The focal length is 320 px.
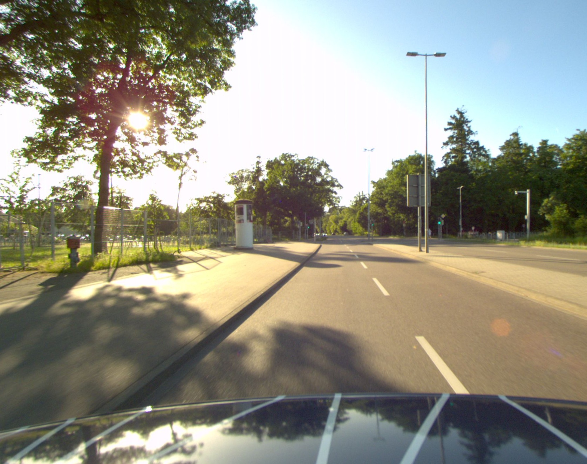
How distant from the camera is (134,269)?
46.4 feet

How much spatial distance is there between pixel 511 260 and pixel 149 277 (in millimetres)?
17220

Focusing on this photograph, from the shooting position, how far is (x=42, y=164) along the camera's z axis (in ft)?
66.4

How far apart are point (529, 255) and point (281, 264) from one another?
15.6 metres

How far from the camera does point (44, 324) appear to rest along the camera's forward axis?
20.3ft

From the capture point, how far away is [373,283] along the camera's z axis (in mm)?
10418

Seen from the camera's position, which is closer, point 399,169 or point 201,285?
point 201,285

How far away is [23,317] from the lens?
670cm

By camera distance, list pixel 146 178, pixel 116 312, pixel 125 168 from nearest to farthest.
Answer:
pixel 116 312 < pixel 125 168 < pixel 146 178

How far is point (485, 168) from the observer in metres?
58.9

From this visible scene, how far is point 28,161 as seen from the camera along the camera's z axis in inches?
829

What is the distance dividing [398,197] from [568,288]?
62157 millimetres

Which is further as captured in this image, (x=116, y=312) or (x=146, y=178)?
(x=146, y=178)

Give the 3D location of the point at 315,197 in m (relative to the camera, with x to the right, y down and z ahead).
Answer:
(6.03, -8.56, 78.81)

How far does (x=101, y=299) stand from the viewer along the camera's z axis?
8.19 m

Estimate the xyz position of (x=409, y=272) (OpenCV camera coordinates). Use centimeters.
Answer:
(492, 169, 1275)

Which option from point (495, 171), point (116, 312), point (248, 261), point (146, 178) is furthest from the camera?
point (495, 171)

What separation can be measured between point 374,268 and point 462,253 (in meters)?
11.5

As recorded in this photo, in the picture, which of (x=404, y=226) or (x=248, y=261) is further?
(x=404, y=226)

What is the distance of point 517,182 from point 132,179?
6210 centimetres

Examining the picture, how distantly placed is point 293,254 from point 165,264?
9.52 metres

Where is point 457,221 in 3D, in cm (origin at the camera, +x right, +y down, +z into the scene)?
(3291, -214, 5946)

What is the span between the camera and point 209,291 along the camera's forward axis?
8910mm
